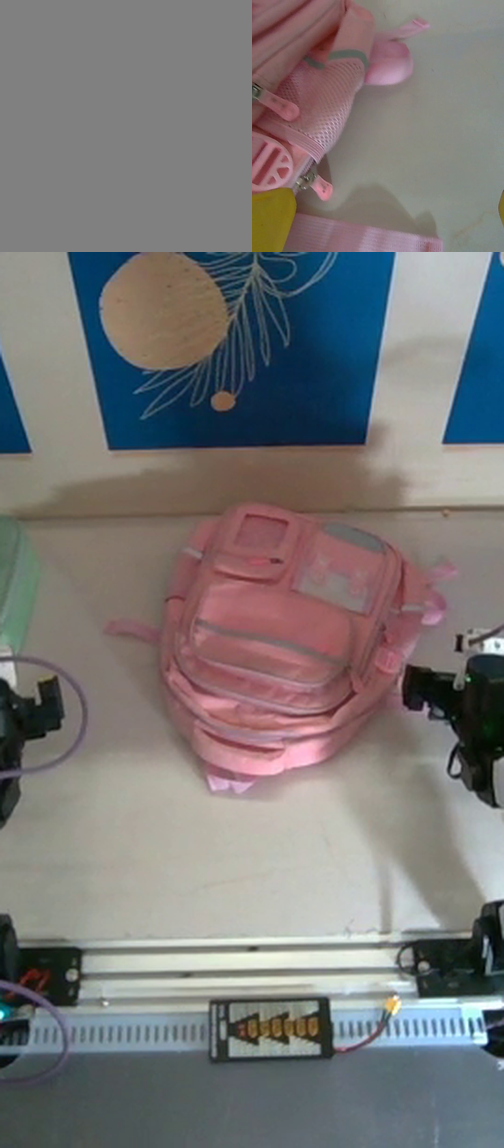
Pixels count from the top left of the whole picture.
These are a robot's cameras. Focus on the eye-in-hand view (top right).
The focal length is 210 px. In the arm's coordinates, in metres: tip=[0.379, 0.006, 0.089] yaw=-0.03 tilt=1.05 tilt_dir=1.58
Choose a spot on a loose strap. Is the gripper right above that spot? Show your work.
Loose strap: pixel (364, 237)
Where the gripper would land: (402, 224)
Error right in the image ≈ -0.029 m
Error up in the image ≈ -0.009 m
Image right, in the arm's axes = (cos(yaw), sin(yaw)) = (cos(-0.03), sin(-0.03)) = (1.000, -0.030)
Image up, in the arm's axes = (-sin(yaw), cos(yaw)) = (0.030, 1.000)
Move = error right × image right + error up × image up = -0.029 × (1.000, -0.030) + (-0.009) × (0.030, 1.000) = (-0.029, -0.008) m
Target = tip + move = (0.379, 0.006) + (-0.029, -0.008) = (0.350, -0.002) m
Length of the move = √((-0.029)² + (-0.008)²) = 0.030 m
Lined up (within 0.02 m)? 0.030 ≥ 0.02, so no
